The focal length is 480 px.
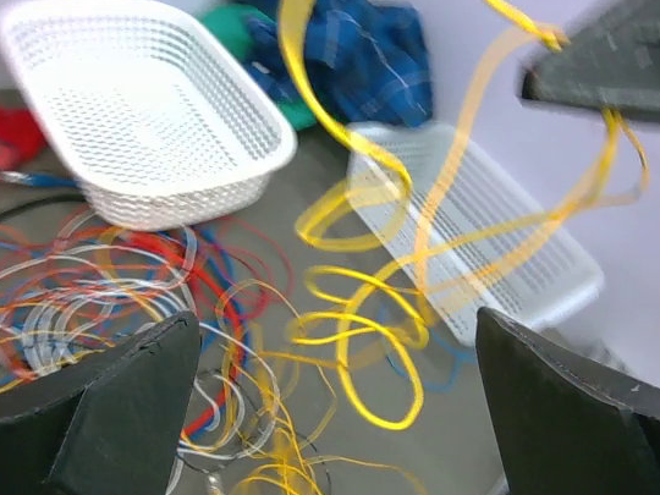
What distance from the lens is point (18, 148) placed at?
510 millimetres

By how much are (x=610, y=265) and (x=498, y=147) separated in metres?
0.243

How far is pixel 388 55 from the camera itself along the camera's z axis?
0.711 metres

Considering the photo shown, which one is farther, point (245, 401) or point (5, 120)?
point (5, 120)

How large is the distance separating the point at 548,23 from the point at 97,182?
24.08 inches

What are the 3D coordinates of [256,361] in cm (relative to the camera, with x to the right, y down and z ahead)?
(-7.3, 11.3, 47.1)

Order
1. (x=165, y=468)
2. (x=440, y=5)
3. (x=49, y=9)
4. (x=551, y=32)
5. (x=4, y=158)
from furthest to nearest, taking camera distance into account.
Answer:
(x=440, y=5), (x=551, y=32), (x=49, y=9), (x=4, y=158), (x=165, y=468)

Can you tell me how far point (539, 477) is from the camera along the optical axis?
0.326ft

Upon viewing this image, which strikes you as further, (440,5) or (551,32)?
(440,5)

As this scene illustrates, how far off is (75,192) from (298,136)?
37.0cm

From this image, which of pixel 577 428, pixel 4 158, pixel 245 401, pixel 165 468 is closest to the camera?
pixel 577 428

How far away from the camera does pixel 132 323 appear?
440mm

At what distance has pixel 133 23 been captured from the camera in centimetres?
65.9

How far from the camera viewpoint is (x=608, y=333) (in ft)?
2.329

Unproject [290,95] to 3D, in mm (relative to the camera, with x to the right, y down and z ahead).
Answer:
(-56, -214, 681)

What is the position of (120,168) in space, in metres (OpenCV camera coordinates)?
(-0.244, -0.092, 0.556)

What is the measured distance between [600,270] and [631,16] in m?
0.590

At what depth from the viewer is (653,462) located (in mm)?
63

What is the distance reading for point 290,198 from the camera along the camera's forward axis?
66.6 cm

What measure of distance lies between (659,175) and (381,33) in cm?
42.0

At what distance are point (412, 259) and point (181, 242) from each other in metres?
0.288

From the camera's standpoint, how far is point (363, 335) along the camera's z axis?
550 millimetres

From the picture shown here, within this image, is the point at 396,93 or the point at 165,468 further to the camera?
the point at 396,93
